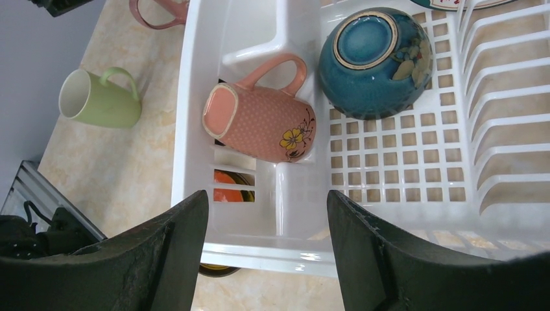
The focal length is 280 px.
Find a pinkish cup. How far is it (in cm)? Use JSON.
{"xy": [257, 118], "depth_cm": 25.7}
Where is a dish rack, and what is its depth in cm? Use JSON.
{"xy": [442, 166], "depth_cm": 28.4}
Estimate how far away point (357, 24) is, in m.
0.275
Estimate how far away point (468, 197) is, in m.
0.271
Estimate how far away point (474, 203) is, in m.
0.268
